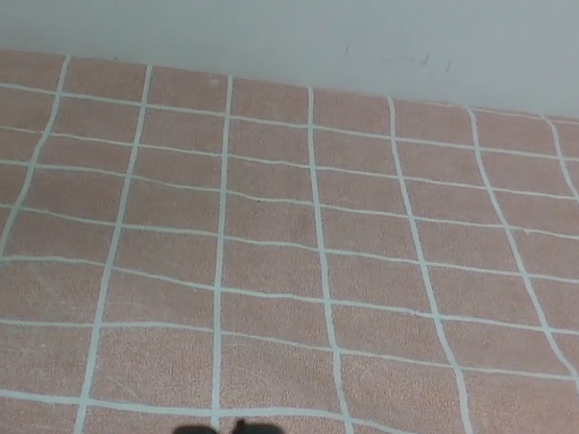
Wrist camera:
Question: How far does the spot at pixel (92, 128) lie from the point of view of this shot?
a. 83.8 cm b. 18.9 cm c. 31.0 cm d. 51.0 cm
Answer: d. 51.0 cm

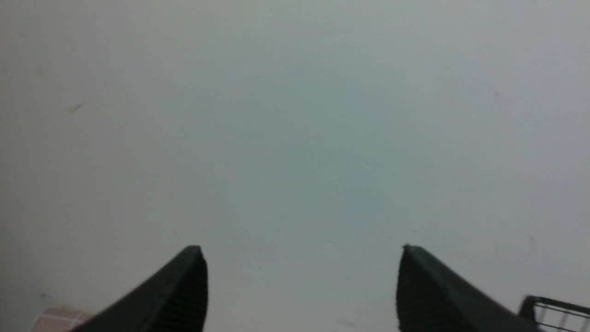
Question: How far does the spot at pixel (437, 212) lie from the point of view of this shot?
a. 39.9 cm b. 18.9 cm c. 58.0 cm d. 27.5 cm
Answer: a. 39.9 cm

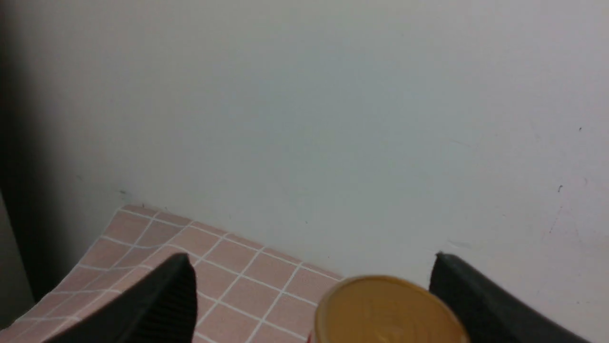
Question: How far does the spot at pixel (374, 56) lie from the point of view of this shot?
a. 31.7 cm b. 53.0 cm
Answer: a. 31.7 cm

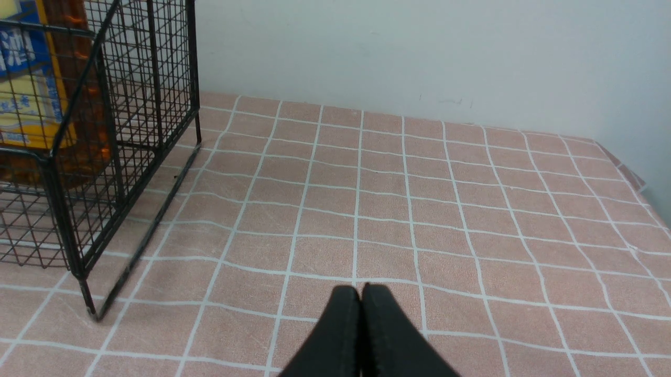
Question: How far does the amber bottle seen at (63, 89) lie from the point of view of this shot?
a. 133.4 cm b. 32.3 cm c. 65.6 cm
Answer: b. 32.3 cm

